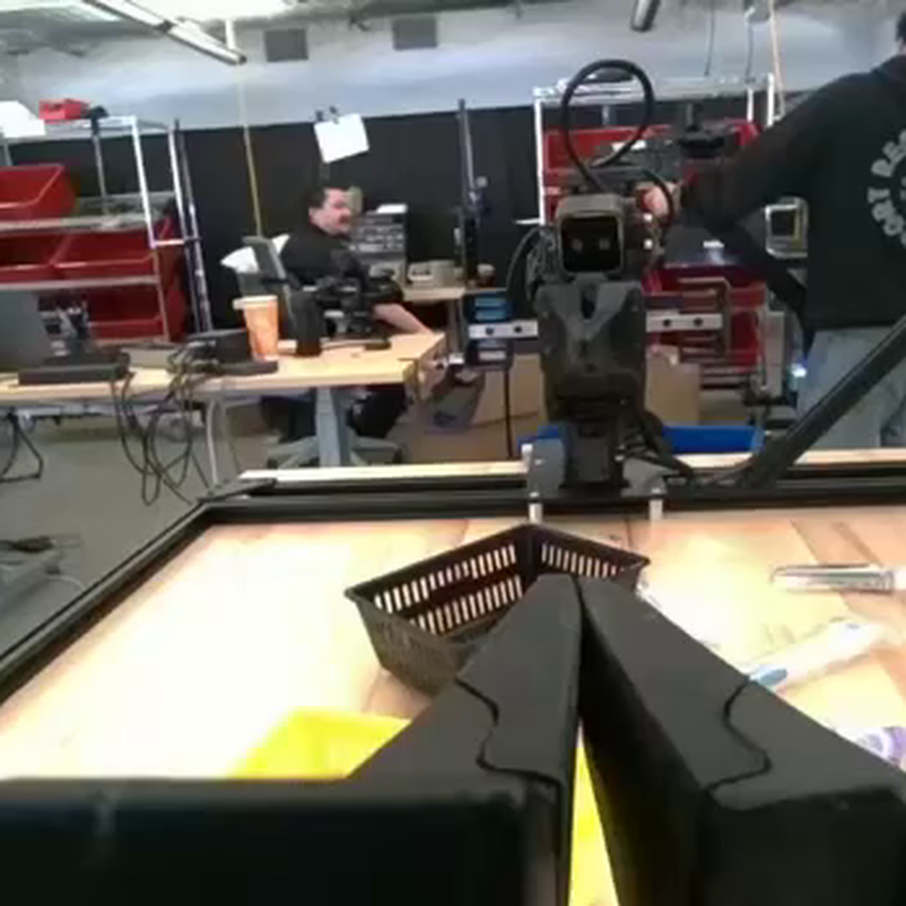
Robot, how far forward along the gripper's pointing direction is the yellow bin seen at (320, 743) from your fingertips? A rough figure will do. ~219 mm
How far do I shift left or right to line up with the yellow bin? A rough figure will do. left: 94 mm
For the hand to aim right at the yellow bin, up or down according to its camera? down
